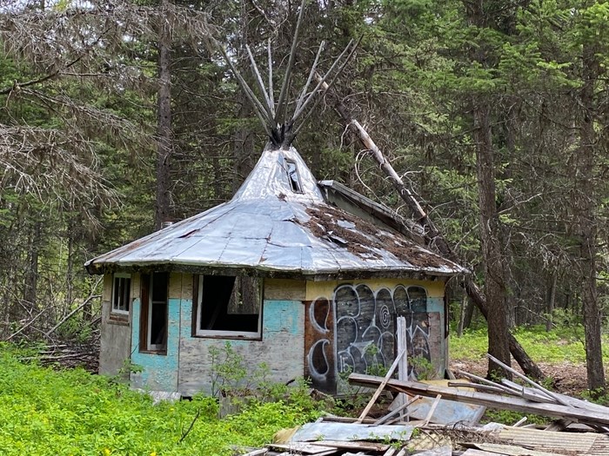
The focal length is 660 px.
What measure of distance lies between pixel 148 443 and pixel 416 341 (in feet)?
21.1

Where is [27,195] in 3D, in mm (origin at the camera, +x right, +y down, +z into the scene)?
(-6270, -728, 14859)

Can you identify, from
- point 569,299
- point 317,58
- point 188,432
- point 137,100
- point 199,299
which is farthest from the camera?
point 569,299

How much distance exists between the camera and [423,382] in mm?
8656

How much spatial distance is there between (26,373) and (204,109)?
11.7 meters

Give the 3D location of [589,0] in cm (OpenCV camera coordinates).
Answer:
(452, -361, 1041)

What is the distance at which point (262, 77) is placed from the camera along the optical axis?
1675 centimetres

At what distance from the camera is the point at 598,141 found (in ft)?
36.9

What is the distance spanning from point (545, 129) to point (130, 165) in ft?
33.3

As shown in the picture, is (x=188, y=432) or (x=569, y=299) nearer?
(x=188, y=432)

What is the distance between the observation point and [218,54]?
714 inches

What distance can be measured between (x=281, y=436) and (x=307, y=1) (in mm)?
9842

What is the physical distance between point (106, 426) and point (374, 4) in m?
12.0

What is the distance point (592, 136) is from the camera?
12148 millimetres

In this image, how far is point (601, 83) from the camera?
1210cm

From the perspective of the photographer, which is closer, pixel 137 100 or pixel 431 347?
pixel 431 347

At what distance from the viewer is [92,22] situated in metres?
11.6

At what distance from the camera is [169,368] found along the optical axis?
10.7 metres

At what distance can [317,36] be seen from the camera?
15766 millimetres

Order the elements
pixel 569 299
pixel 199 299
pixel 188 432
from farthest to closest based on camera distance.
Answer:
pixel 569 299, pixel 199 299, pixel 188 432

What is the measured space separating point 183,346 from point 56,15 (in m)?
6.13

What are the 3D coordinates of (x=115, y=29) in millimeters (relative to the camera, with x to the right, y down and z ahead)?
(-3435, -3601, 11922)

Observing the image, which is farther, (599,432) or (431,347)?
(431,347)
